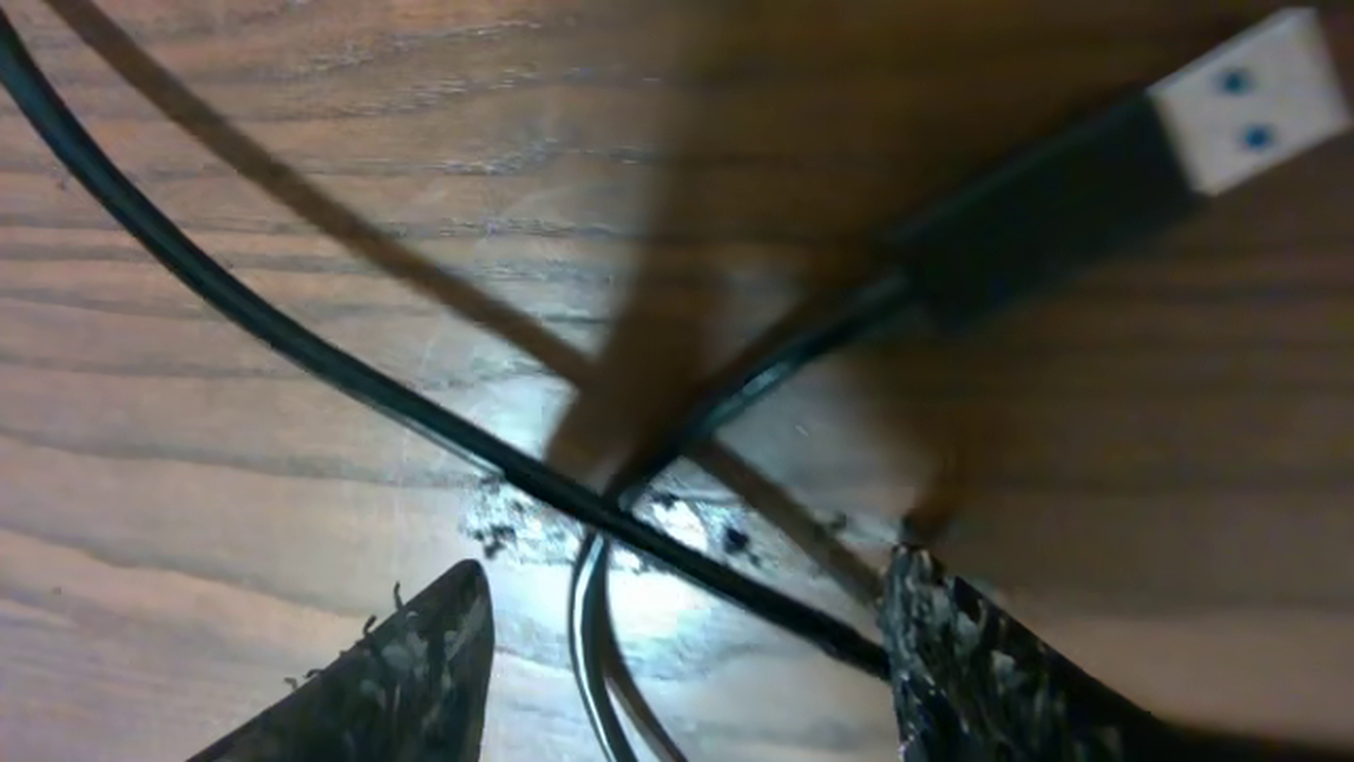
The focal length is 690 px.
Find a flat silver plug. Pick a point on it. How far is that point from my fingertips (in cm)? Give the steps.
Where the fingertips would meet: at (669, 630), depth ≈ 9.5 cm
Flat silver plug: at (1240, 106), depth ≈ 7.0 cm
Ahead = object depth - fingertip depth = 7.0 - 9.5 = -2.5 cm
Right of the fingertips ≈ 5.9 cm
Down from the fingertips ≈ -6.3 cm
Straight-line distance = √(ahead² + right² + down²) = √((-2.5)² + 5.9² + (-6.3)²) = 9.0 cm
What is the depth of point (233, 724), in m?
0.152
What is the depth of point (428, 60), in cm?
8.6
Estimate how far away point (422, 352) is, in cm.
10.3
